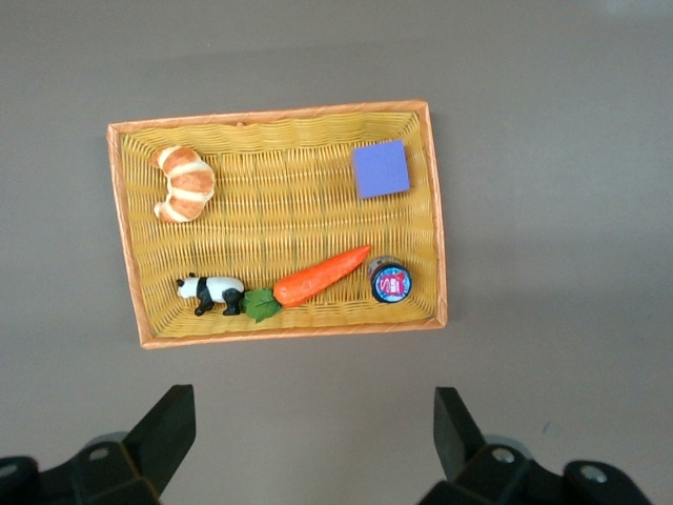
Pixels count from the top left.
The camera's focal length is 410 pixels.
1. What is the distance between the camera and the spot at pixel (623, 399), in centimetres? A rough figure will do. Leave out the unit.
59
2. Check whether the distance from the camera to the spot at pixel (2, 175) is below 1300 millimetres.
Yes.
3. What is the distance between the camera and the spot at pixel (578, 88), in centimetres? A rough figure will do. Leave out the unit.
55
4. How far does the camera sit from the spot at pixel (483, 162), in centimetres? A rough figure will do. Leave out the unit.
56
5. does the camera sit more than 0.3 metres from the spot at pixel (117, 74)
Yes.
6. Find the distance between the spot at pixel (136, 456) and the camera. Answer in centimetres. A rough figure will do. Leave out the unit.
11
